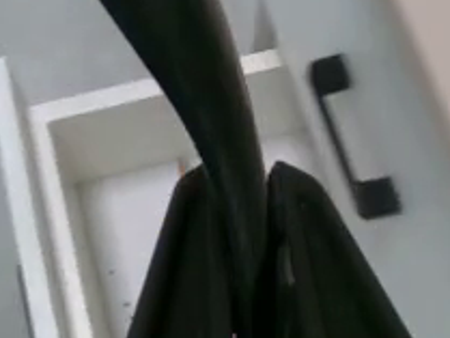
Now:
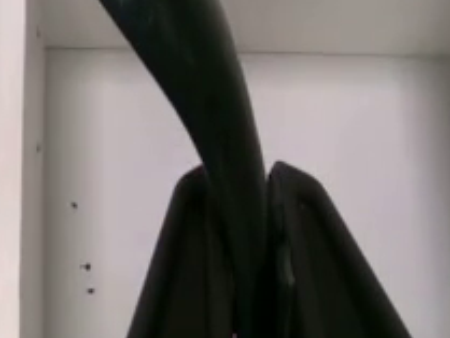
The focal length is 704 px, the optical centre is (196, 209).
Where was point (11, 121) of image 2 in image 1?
[66, 249]
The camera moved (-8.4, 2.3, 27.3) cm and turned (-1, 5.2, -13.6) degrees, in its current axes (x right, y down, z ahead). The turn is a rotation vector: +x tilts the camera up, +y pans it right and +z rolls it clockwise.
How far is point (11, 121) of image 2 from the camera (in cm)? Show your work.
Match in image 1: (66, 249)
Lens distortion: small
With the camera's turn undone = (66, 249) rotated by (1, -5.2, 13.6) degrees = (-5, 198)
Shift in y = 198 - 121 = 77 px
Pixels from centre = 198 - 209 = -11 px
Depth = (focal length * move down - pixels from centre * move ahead) / shift = (704 * 2.3 - (-11) * 27.3) / 77 = (1619.2 - (-300.3)) / 77 = 1919.5 / 77 = 24.9 cm
